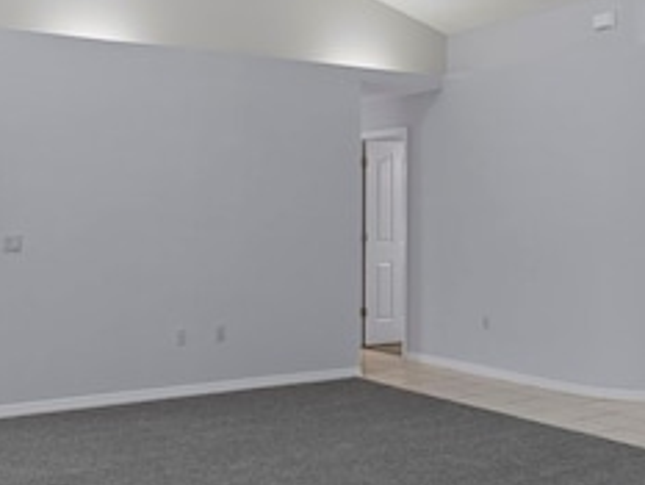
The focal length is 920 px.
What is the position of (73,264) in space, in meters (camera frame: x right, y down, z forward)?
(-1.69, 0.15, 6.18)

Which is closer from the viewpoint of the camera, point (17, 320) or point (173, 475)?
point (173, 475)

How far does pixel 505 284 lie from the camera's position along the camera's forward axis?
24.5ft

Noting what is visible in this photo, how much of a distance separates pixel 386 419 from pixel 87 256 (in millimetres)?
2284

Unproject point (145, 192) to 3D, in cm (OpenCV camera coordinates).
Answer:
(-125, -35, 645)

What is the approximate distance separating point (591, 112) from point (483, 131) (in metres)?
1.10

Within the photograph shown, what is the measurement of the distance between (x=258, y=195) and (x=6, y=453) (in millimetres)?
2777

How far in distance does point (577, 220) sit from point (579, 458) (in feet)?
7.80

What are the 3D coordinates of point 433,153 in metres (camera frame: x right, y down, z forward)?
(0.97, -0.79, 8.18)

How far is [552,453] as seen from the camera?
16.7 ft

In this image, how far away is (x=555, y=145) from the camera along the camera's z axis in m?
7.03

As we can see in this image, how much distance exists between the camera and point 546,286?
712cm

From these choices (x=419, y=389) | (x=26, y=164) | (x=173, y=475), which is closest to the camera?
(x=173, y=475)

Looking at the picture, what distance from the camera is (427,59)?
321 inches

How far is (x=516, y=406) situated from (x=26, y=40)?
4.13 meters

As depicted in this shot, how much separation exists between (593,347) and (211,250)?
288 cm

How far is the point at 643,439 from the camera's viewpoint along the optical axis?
17.9 feet

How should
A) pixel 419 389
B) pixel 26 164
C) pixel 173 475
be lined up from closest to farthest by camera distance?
pixel 173 475, pixel 26 164, pixel 419 389

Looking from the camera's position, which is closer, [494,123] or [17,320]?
[17,320]

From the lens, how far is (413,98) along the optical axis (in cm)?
840

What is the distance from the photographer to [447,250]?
26.5 feet

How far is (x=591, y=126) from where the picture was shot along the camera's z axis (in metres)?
6.74
